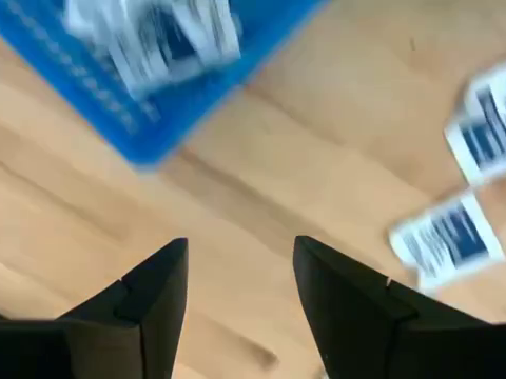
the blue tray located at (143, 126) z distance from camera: 15 centimeters
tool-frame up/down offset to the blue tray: up 3 centimeters
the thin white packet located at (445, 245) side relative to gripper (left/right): right
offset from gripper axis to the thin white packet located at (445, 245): right 12 centimeters / down 4 centimeters
